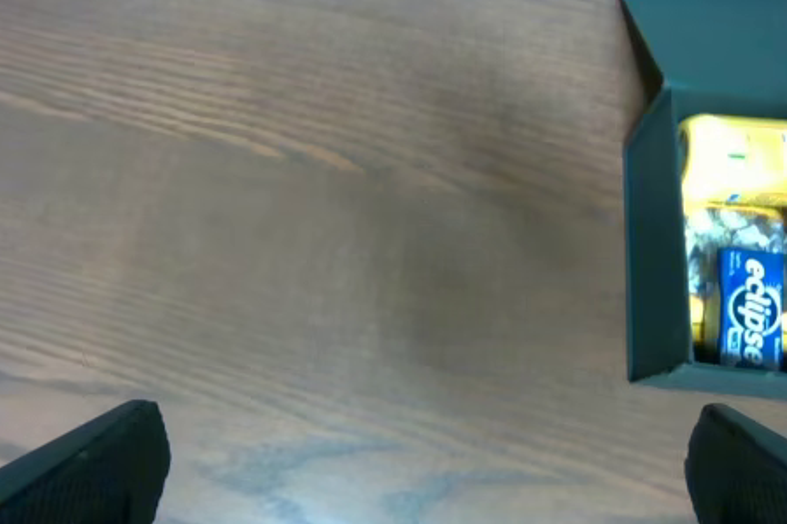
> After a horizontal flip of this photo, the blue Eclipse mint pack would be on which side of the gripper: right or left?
left
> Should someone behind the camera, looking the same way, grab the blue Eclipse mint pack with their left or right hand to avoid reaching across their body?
right
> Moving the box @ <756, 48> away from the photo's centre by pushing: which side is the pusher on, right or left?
left
